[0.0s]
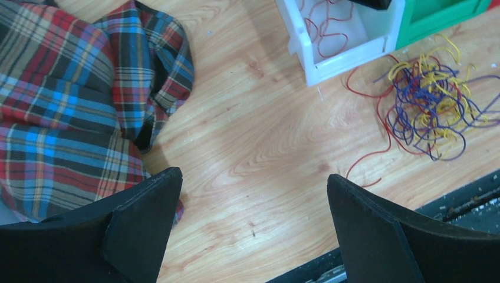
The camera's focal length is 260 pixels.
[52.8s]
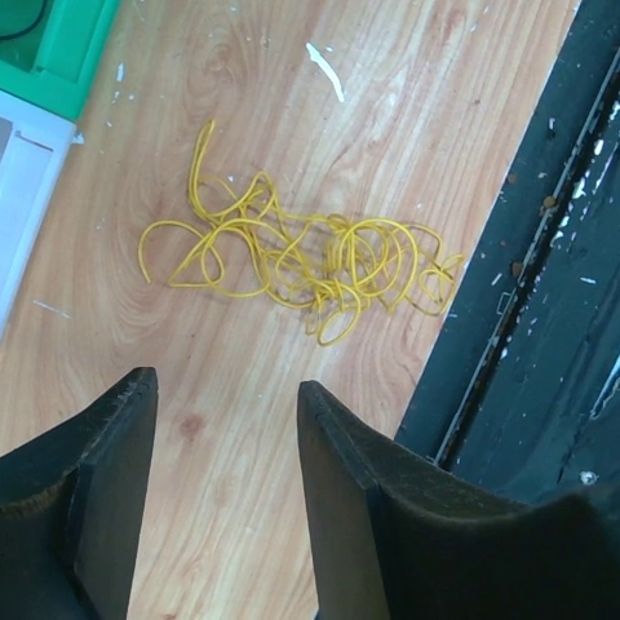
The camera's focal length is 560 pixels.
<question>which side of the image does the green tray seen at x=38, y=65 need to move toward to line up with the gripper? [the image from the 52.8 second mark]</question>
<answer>right</answer>
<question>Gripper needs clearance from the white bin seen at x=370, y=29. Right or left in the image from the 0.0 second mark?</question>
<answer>left</answer>
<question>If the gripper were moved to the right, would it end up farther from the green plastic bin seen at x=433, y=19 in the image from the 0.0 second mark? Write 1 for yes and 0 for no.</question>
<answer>0</answer>
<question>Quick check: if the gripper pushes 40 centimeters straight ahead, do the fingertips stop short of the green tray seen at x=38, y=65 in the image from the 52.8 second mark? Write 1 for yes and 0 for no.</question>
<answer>0</answer>
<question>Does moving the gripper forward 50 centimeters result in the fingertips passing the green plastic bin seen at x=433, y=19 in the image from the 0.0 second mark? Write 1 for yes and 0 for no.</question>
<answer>1</answer>
